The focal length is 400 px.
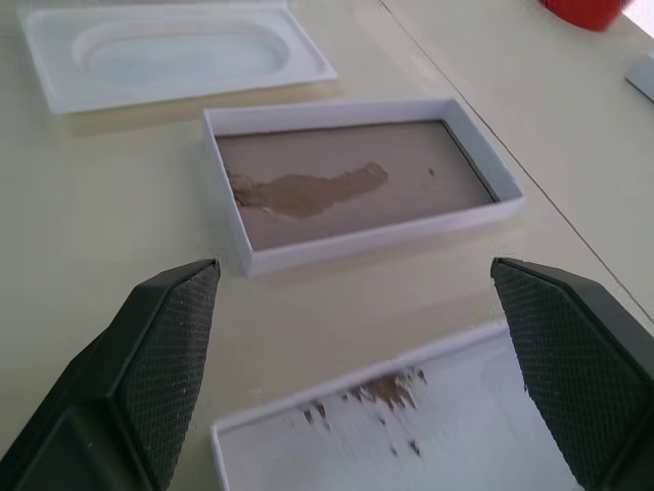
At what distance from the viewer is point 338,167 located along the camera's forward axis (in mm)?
259

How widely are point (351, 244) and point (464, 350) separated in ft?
0.263

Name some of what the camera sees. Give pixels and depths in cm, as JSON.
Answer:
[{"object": "lid", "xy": [409, 431], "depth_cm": 18.0}, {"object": "white box", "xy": [358, 184], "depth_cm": 25.6}]

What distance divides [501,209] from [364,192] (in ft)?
0.316

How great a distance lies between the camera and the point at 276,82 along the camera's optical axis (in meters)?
0.282

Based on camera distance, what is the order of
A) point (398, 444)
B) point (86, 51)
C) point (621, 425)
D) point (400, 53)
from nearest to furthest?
point (621, 425) < point (398, 444) < point (86, 51) < point (400, 53)

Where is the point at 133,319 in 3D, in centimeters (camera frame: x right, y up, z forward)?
(-3.1, -1.2, 6.6)

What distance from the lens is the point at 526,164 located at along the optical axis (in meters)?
0.317

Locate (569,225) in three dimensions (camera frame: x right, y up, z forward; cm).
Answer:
(18.2, 1.4, 29.3)

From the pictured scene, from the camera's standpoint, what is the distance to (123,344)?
62 millimetres

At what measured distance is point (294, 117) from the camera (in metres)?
0.260

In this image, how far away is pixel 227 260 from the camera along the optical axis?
0.209 metres

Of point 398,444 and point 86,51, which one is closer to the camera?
point 398,444

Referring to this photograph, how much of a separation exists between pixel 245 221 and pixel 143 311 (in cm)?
14.8

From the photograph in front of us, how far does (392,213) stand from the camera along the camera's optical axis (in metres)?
0.251

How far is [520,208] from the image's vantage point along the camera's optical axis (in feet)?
0.948

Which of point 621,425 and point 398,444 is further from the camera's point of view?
point 398,444

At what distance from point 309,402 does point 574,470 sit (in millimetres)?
116
